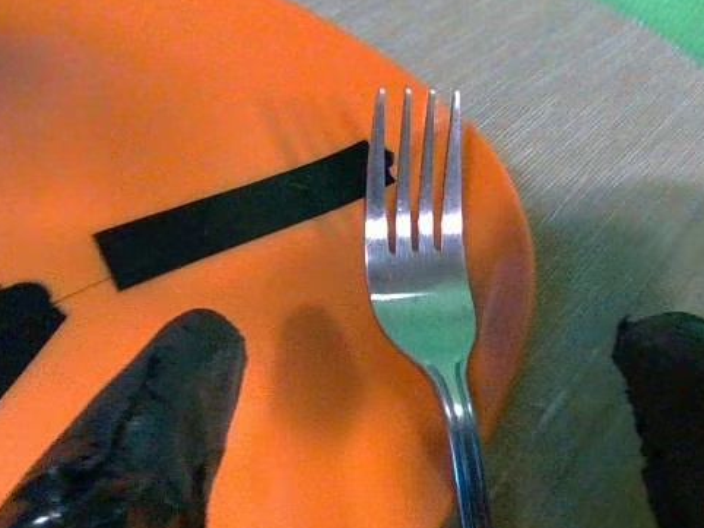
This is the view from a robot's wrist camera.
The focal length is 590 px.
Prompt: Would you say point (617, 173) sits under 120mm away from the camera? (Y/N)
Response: N

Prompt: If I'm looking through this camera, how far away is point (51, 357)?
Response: Its depth is about 131mm.

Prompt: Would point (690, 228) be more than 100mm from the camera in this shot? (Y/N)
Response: Y

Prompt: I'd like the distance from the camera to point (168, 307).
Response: Roughly 141mm from the viewpoint.

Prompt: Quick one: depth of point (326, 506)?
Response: Approximately 117mm.

